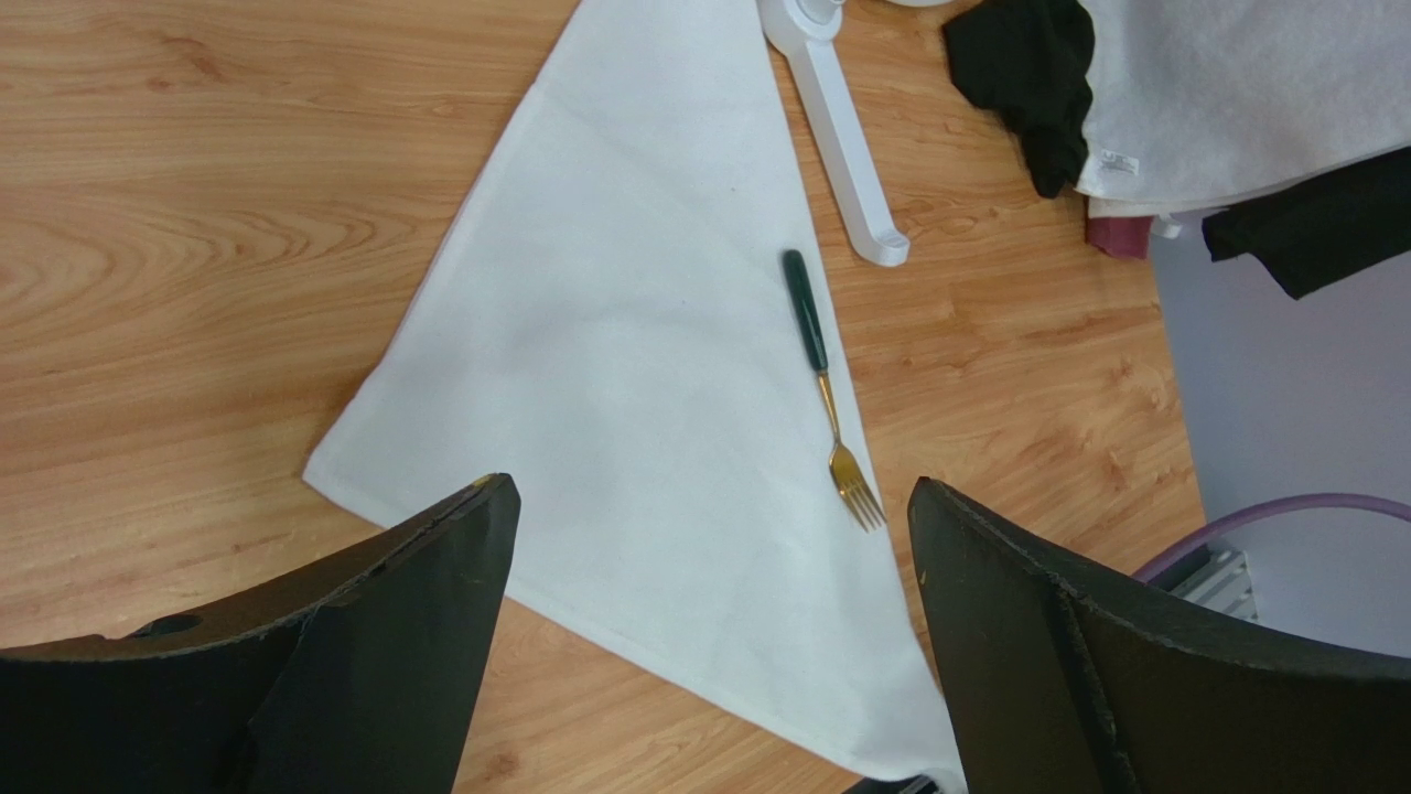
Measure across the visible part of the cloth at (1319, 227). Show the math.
True size ≈ 8.2 cm
Opposite edges: (1303, 182), (1338, 280)
Apparent size = √((1338 - 1303)² + (280 - 182)²) = 104 px
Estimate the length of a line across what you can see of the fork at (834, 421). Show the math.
True size ≈ 19.7 cm
Opposite edges: (782, 256), (869, 532)
Apparent size = √((869 - 782)² + (532 - 256)²) = 289 px
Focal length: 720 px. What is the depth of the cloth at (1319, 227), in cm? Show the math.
Distance = focal length × true size / apparent size = 720 × 8.2 / 104 = 56.8 cm
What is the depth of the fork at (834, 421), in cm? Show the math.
Distance = focal length × true size / apparent size = 720 × 19.7 / 289 = 49.1 cm
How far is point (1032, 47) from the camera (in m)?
0.614
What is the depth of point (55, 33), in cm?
28.4
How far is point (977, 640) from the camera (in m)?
0.110
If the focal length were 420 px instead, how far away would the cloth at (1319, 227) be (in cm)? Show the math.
Distance = focal length × true size / apparent size = 420 × 8.2 / 104 = 33.1 cm
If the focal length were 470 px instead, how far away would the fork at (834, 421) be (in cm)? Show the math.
Distance = focal length × true size / apparent size = 470 × 19.7 / 289 = 32.0 cm
